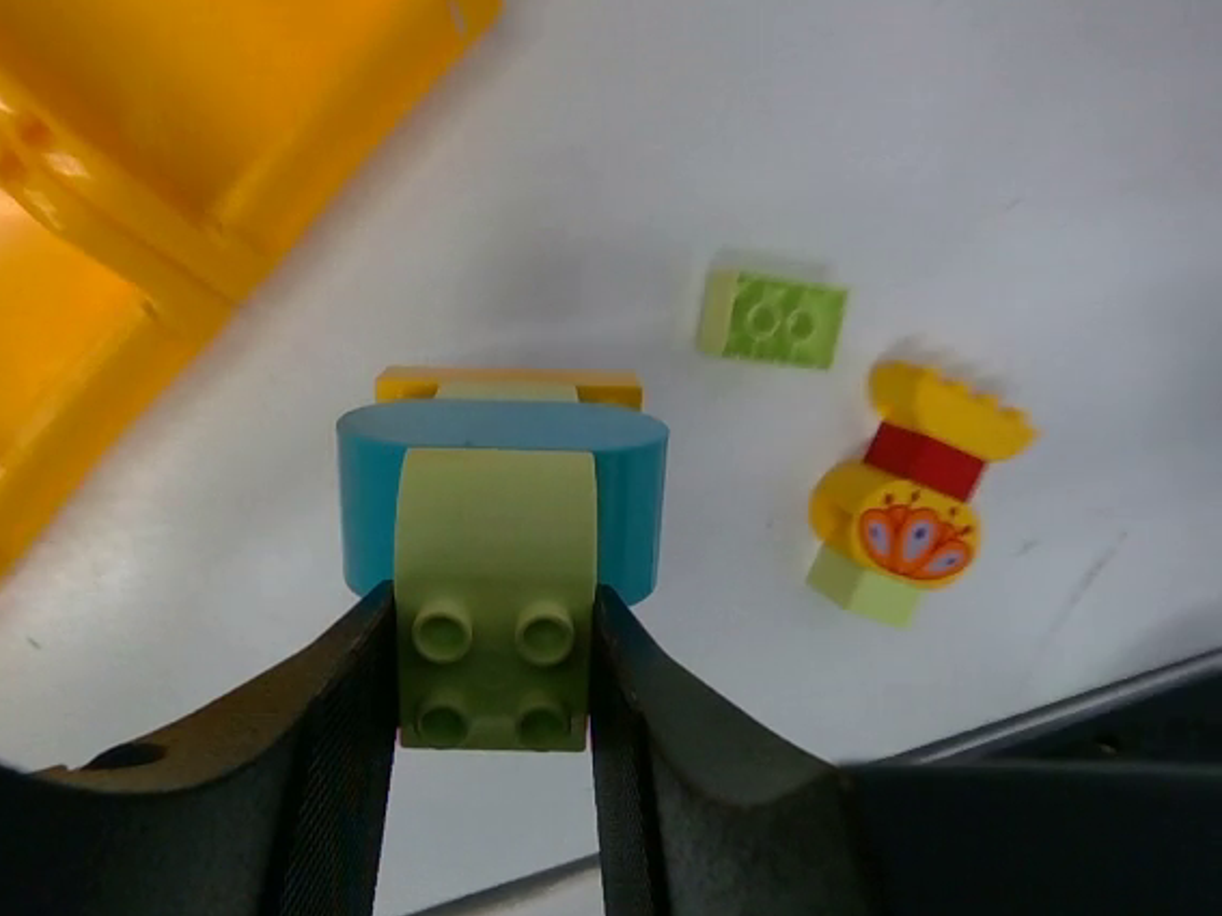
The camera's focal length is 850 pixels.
### For the yellow lego located at [912, 397], is its width over 0.05 metres?
nope

### how long is the thing, the yellow lego located at [912, 397]
Answer in meters. A rough figure will do. Digits only.
0.07

